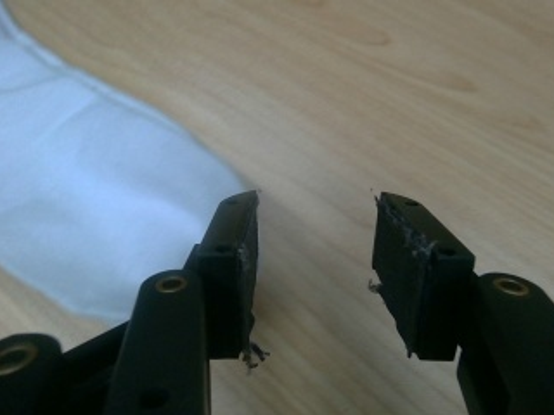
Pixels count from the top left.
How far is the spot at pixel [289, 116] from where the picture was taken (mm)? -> 180 mm
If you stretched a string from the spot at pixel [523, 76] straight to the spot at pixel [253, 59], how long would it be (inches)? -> 5.5 in
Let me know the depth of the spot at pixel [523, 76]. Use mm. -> 192 mm
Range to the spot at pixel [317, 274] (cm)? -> 15.2 cm
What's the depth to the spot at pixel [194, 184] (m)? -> 0.165 m
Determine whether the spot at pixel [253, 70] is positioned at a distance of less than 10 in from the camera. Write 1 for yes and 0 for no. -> 1
